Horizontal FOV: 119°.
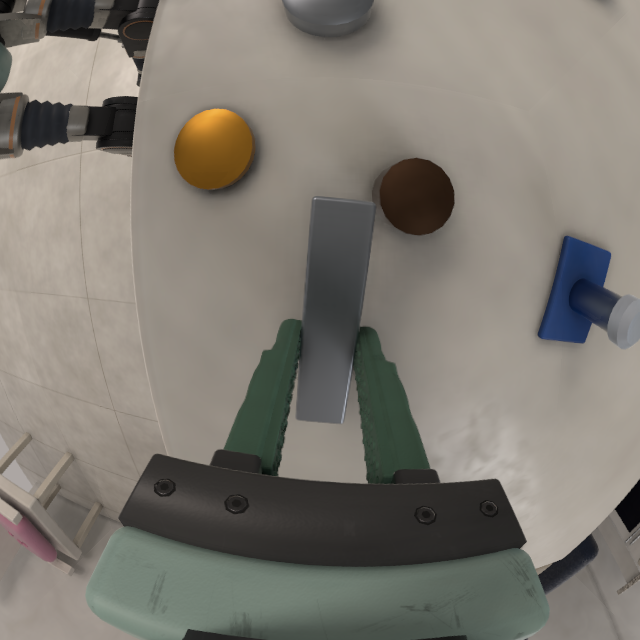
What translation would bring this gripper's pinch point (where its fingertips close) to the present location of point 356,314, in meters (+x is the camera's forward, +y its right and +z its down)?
(-0.025, 0.013, -0.012)

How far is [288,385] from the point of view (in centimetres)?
10.8

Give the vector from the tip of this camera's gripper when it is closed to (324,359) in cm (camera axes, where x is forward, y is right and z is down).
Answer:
(-1.5, -0.2, 1.1)

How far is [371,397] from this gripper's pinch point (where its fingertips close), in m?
0.067

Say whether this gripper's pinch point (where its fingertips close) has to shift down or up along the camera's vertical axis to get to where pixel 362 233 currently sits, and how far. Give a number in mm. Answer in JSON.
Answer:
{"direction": "up", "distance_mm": 46}

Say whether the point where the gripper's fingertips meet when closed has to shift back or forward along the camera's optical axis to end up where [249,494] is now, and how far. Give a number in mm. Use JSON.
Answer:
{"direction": "back", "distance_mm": 115}

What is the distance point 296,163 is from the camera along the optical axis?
16.9 centimetres

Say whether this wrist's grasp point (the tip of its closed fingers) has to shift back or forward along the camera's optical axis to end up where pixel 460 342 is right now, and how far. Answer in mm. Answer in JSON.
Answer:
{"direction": "forward", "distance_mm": 43}

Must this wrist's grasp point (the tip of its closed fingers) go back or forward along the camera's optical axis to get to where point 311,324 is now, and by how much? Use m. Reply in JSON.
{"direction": "back", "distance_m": 0.022}

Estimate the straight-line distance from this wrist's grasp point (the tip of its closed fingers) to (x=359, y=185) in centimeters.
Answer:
9.2

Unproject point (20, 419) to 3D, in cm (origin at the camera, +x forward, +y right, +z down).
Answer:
(143.1, -221.9, 73.7)

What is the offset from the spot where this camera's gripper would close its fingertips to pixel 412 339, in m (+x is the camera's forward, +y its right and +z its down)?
(0.043, 0.061, 0.005)

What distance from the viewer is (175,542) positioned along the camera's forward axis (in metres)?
0.040

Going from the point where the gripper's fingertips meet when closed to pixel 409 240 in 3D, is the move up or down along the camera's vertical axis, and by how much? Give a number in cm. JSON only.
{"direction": "up", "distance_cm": 5.9}

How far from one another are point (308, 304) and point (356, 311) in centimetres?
2.2

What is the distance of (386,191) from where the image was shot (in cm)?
14.5

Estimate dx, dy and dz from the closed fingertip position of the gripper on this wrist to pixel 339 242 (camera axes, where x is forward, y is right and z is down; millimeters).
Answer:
(-37, 4, -43)

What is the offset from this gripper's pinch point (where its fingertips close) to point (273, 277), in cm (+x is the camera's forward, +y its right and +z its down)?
(2.9, -3.5, -3.7)

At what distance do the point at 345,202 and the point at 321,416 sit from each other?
0.113 metres
